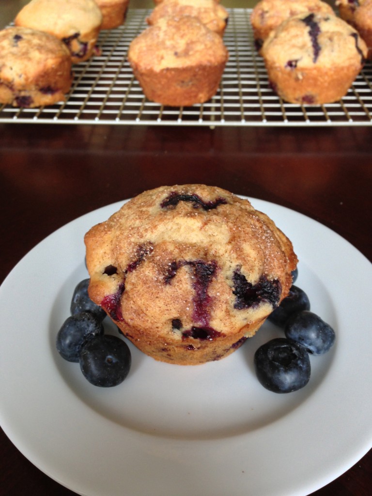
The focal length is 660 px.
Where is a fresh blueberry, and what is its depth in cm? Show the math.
Pixel: (282, 365)
Opposite edges: (256, 350), (308, 380)
Size in the image = √((308 - 256)² + (380 - 350)²) = 60 px
Actual size ≈ 1.8 cm
Distance from the camera = focal length × actual size / size in the image = 660 × 1.8 / 60 = 19.8 cm
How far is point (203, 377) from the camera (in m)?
0.209
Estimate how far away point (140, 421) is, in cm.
19.4
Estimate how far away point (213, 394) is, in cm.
20.3
